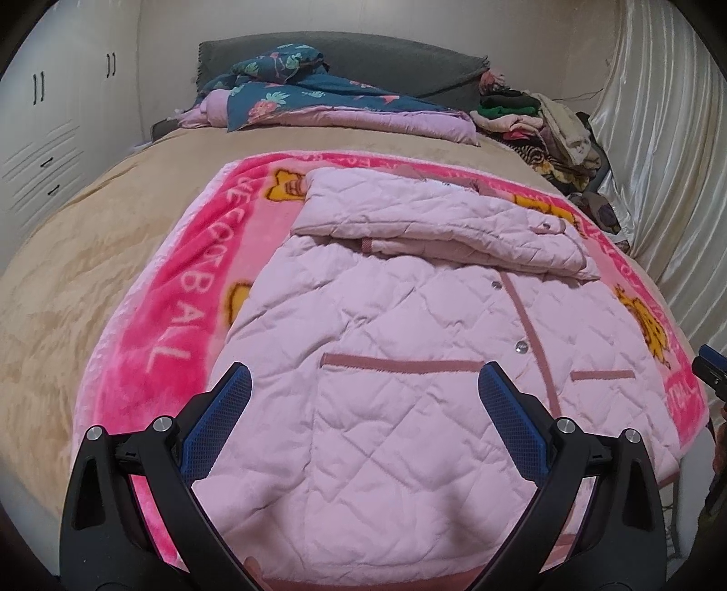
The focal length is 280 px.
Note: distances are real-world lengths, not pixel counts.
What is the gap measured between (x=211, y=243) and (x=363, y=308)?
0.253 metres

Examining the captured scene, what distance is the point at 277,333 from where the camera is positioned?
0.229m

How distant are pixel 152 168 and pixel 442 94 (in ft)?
6.199

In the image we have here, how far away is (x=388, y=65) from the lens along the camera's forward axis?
4.926 ft

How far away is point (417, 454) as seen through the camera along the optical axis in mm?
166

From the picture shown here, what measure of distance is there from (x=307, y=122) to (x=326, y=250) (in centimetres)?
104.2

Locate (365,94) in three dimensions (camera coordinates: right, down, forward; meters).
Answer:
(0.009, -1.002, 1.190)

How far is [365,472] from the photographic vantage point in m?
0.156

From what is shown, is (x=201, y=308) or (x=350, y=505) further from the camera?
(x=201, y=308)

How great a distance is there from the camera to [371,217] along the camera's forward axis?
329 mm

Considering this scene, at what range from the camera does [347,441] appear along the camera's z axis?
17.1 centimetres

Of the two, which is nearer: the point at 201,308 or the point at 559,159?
the point at 201,308

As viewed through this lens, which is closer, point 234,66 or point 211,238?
point 211,238

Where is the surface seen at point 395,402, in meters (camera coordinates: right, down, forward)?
(0.024, 0.083, 0.194)

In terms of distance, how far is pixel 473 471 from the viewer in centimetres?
15.7

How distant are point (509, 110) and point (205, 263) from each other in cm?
193.7

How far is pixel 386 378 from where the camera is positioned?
0.209 meters
